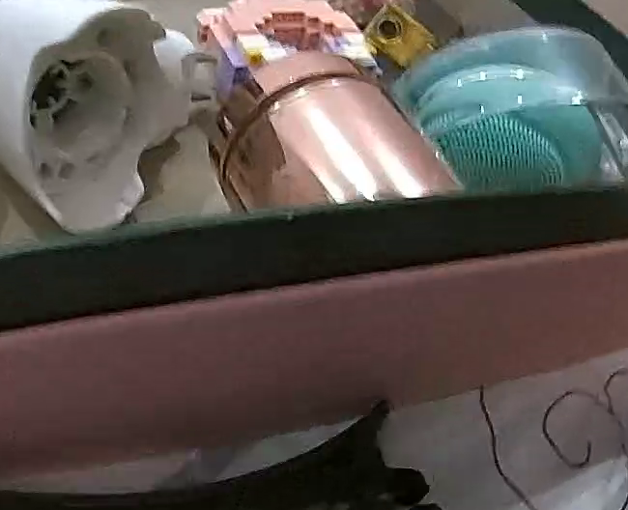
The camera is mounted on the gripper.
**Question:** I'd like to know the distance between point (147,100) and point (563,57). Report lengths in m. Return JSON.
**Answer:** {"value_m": 0.109}

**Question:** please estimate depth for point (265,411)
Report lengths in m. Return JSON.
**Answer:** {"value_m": 0.103}

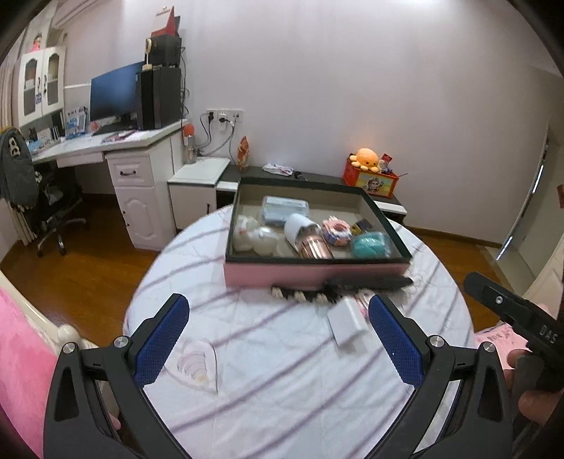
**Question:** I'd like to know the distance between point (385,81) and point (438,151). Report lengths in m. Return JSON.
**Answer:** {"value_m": 0.712}

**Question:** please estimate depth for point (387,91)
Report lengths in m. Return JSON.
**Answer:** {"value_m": 1.073}

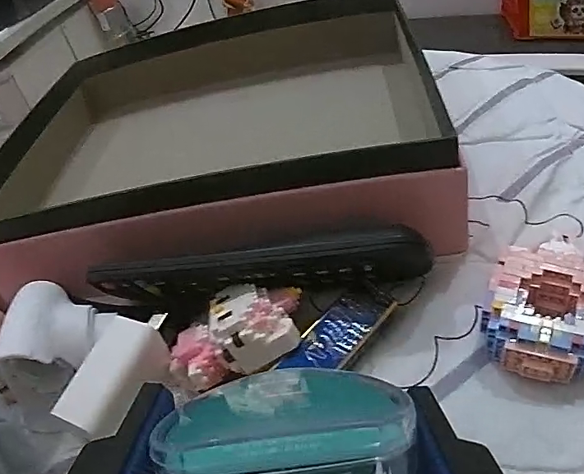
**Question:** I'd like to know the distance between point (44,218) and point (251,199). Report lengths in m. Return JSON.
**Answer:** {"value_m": 0.103}

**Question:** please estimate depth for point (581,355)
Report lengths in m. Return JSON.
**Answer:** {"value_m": 0.150}

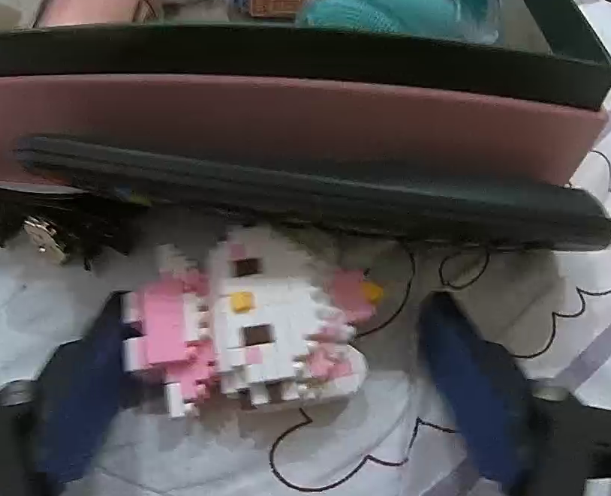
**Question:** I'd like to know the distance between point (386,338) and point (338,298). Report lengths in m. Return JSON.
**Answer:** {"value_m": 0.023}

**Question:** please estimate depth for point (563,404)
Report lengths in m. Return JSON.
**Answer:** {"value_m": 0.074}

